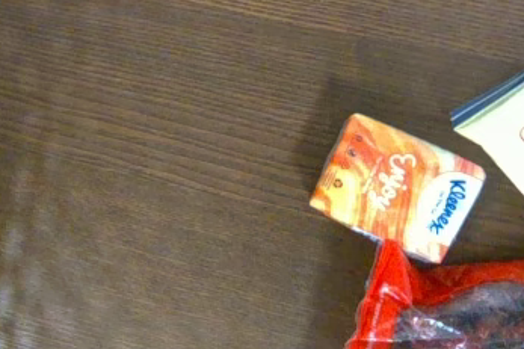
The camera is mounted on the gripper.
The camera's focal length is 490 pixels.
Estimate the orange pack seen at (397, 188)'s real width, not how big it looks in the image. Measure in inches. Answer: It measures about 3.0 inches.
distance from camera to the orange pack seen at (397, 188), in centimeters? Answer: I'd say 25.0 centimeters.
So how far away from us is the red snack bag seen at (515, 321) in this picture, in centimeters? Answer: It's roughly 24.4 centimeters from the lens.
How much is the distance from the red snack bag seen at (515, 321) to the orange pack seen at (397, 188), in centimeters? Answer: Around 8.8 centimeters, point to point.
